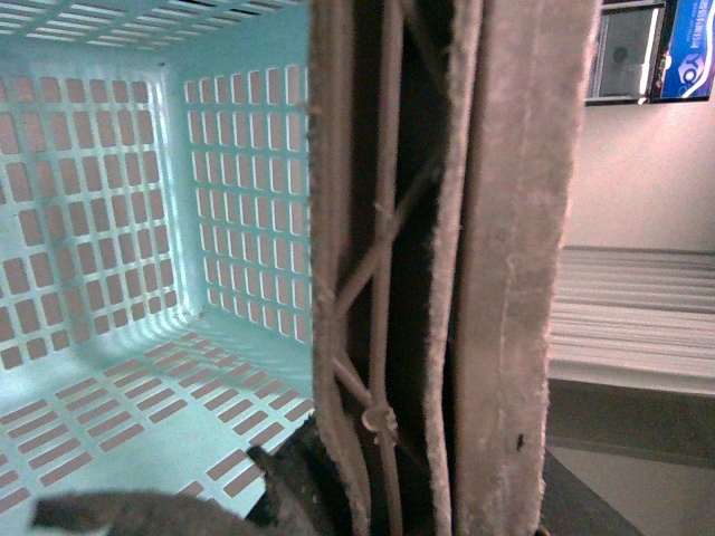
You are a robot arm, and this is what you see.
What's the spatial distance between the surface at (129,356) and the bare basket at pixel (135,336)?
about 1.7 cm

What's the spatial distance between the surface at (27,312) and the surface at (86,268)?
about 4.3 cm

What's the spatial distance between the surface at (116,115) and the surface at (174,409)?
about 19.7 cm

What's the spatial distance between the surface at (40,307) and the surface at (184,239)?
about 10.8 cm

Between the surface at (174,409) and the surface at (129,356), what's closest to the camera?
the surface at (174,409)

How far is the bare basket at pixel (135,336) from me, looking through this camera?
about 34.0 cm

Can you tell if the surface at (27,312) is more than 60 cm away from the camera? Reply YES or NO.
NO

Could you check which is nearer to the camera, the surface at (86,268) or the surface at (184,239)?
the surface at (86,268)

